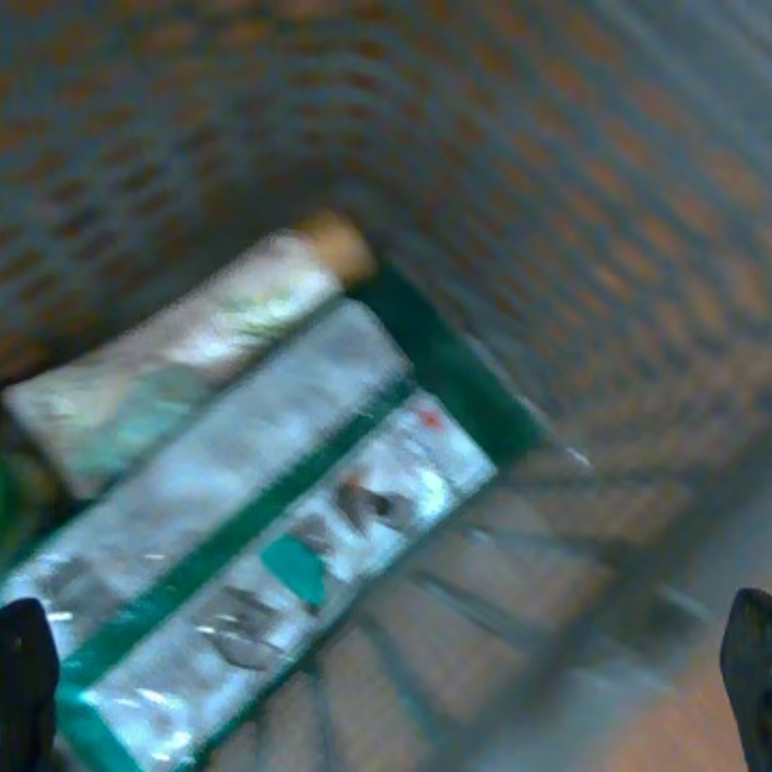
Prompt: In pixel coordinates where y counts downward from the top row, which of the pale tube or the silver-and-green pack has the larger y value?
Response: the silver-and-green pack

Prompt: Which direction, right or left, do you sweep the pale tube to get it closer to the gripper, as the camera sees it?
Response: right

Prompt: Would a small pan to the left move the pale tube closer to the edge of the picture?
Response: no

Prompt: Of the gripper's right or left sides in the wrist camera view, which one lacks the silver-and-green pack?
Response: right

Prompt: With y measured downward from the top of the image, whose center has the higher y number, the pale tube or the silver-and-green pack?
Response: the silver-and-green pack

